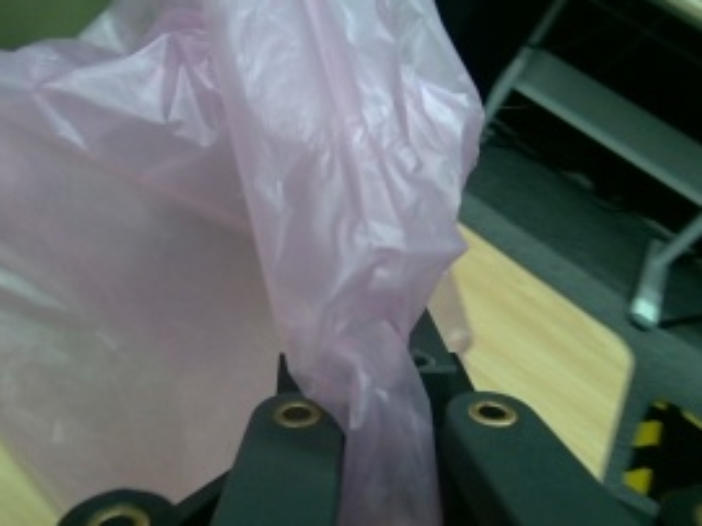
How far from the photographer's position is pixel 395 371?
0.07m

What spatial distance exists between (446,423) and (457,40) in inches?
73.47

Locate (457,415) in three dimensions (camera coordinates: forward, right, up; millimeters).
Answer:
(70, 13, -19)

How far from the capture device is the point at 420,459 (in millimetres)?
73

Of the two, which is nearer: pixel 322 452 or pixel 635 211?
pixel 322 452

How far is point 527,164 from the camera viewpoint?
2.13 metres

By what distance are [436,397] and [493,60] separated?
2048mm

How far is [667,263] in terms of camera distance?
1900 millimetres

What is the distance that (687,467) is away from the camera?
53.70 inches

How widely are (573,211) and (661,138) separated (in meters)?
0.34

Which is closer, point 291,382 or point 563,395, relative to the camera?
point 291,382

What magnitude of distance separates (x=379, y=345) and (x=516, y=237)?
5.850 ft

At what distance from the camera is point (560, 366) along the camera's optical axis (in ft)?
1.48

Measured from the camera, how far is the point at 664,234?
6.830 feet

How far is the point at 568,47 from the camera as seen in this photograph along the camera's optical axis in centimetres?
187.4

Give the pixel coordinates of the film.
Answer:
(361, 304)

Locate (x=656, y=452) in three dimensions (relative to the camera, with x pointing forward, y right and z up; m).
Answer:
(1.376, 0.725, -0.452)

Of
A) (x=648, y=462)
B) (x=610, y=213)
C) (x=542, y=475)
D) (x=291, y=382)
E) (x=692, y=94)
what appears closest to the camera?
(x=542, y=475)
